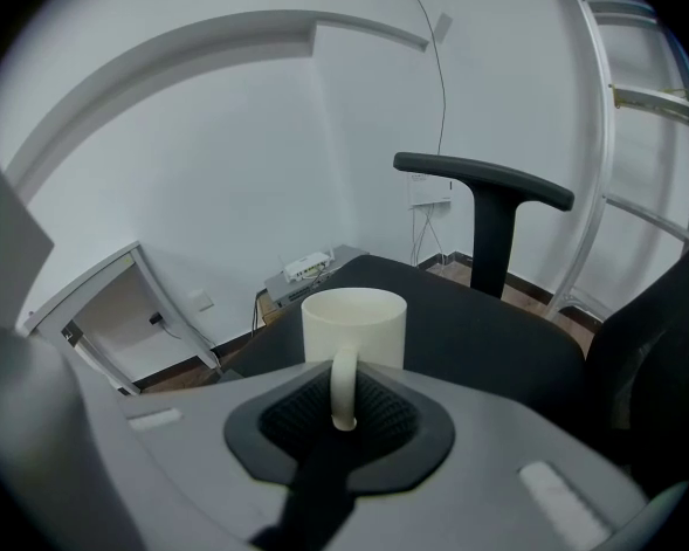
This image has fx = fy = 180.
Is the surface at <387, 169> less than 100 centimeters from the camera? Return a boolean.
True
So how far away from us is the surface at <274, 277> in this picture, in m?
About 0.753 meters
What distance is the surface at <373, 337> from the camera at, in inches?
About 4.3 inches
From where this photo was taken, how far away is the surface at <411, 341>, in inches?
About 7.2 inches
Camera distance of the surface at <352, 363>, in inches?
About 3.9 inches
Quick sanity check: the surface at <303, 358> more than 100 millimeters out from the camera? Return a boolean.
True
